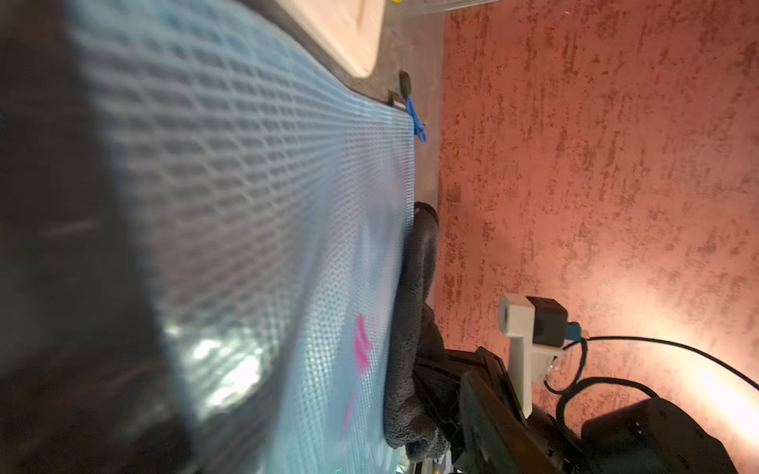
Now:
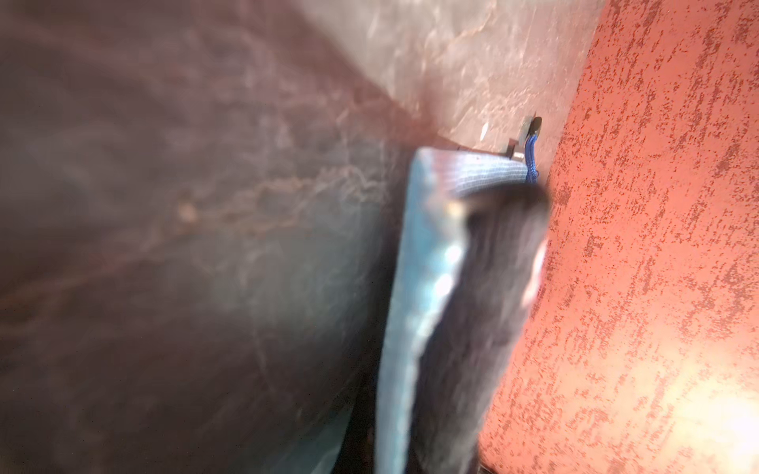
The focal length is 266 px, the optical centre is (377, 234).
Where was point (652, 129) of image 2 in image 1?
[507, 126]
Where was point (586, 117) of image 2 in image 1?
[457, 123]
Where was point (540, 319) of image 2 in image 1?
[465, 301]
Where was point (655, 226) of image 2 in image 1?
[527, 204]
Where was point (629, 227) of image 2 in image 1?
[509, 209]
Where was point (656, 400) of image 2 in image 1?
hidden
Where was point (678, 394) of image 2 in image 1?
hidden
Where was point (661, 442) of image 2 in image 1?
[567, 365]
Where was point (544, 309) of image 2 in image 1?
[465, 293]
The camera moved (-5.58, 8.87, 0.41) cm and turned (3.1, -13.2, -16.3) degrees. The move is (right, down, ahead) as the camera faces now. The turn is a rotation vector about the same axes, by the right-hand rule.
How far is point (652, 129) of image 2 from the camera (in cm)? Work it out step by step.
Match in image 1: (507, 126)
Lens distortion: small
With the camera's turn undone = (507, 126) rotated by (-3.1, 13.2, 16.3) degrees = (619, 182)
Parallax in y = 182 - 129 = 53 px
Pixels from centre = 182 - 234 = -52 px
Depth = (focal length * move down - pixels from centre * move ahead) / parallax = (266 * 8.87 - (-52) * 0.41) / 53 = (2359.42 - (-21.32)) / 53 = 2380.74 / 53 = 44.9 cm
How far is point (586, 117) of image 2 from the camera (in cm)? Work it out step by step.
Match in image 1: (457, 123)
Lens distortion: small
With the camera's turn undone = (457, 123) rotated by (-3.1, 13.2, 16.3) degrees = (557, 166)
Parallax in y = 166 - 117 = 49 px
Pixels from centre = 166 - 234 = -68 px
Depth = (focal length * move down - pixels from centre * move ahead) / parallax = (266 * 8.87 - (-68) * 0.41) / 49 = (2359.42 - (-27.88)) / 49 = 2387.3 / 49 = 48.7 cm
